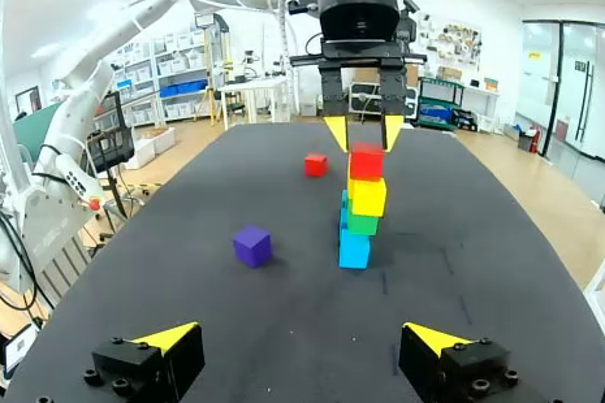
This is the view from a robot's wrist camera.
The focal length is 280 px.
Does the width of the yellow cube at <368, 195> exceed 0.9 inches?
yep
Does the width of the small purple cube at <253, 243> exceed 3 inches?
nope
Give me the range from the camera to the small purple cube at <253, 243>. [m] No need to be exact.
0.28 meters
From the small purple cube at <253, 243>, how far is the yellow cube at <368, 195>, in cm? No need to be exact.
13 centimeters
